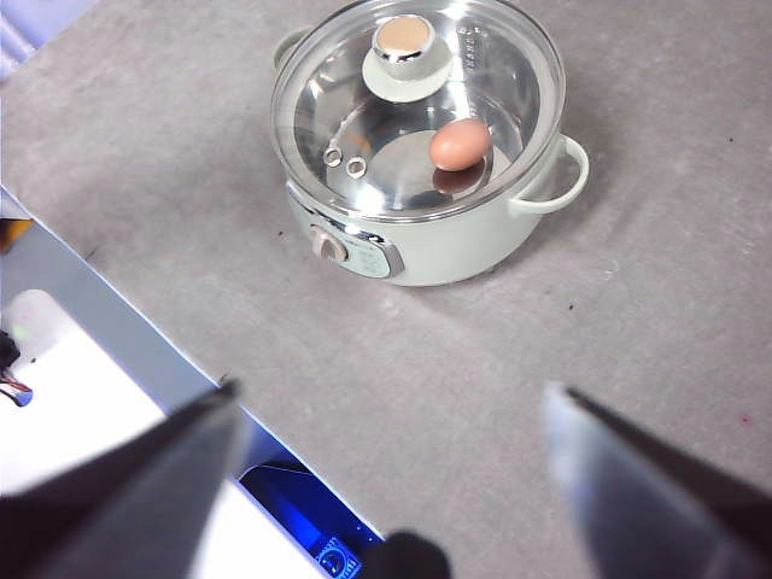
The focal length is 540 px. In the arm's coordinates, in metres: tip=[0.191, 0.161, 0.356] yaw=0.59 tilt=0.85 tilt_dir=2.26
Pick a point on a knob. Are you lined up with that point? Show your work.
Knob: at (328, 247)
Where the gripper would land, going straight down: (436, 514)
Offset right in the picture ≈ -0.082 m
Offset up in the picture ≈ 0.198 m
Picture right, in the arm's axes = (cos(yaw), sin(yaw)) = (cos(0.59), sin(0.59)) = (0.831, 0.556)
Picture up, in the arm's axes = (-sin(yaw), cos(yaw)) = (-0.556, 0.831)
Move = offset right * picture right + offset up * picture up = -0.082 * (0.831, 0.556) + 0.198 * (-0.556, 0.831) = (-0.178, 0.119) m
New position = tip + move = (0.191, 0.161) + (-0.178, 0.119) = (0.013, 0.280) m
Length of the move = sqrt((-0.178)^2 + 0.119^2) = 0.214 m
Lined up (within 0.02 m)? 0.214 >= 0.02, so no
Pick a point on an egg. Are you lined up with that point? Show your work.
Egg: at (460, 145)
Where the gripper would land, going straight down: (436, 514)
Offset right in the picture ≈ 0.031 m
Offset up in the picture ≈ 0.273 m
Picture right, in the arm's axes = (cos(yaw), sin(yaw)) = (cos(0.59), sin(0.59)) = (0.831, 0.556)
Picture up, in the arm's axes = (-sin(yaw), cos(yaw)) = (-0.556, 0.831)
Move = offset right * picture right + offset up * picture up = 0.031 * (0.831, 0.556) + 0.273 * (-0.556, 0.831) = (-0.126, 0.244) m
New position = tip + move = (0.191, 0.161) + (-0.126, 0.244) = (0.065, 0.405) m
Length of the move = sqrt((-0.126)^2 + 0.244^2) = 0.275 m
Lined up (within 0.02 m)? 0.275 >= 0.02, so no
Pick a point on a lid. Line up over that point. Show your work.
Lid: at (352, 145)
Where the gripper would land, going straight down: (436, 514)
Offset right in the picture ≈ -0.073 m
Offset up in the picture ≈ 0.337 m
Picture right, in the arm's axes = (cos(yaw), sin(yaw)) = (cos(0.59), sin(0.59)) = (0.831, 0.556)
Picture up, in the arm's axes = (-sin(yaw), cos(yaw)) = (-0.556, 0.831)
Move = offset right * picture right + offset up * picture up = -0.073 * (0.831, 0.556) + 0.337 * (-0.556, 0.831) = (-0.248, 0.239) m
New position = tip + move = (0.191, 0.161) + (-0.248, 0.239) = (-0.057, 0.400) m
Length of the move = sqrt((-0.248)^2 + 0.239^2) = 0.344 m
Lined up before moving (within 0.02 m)? 0.344 >= 0.02, so no
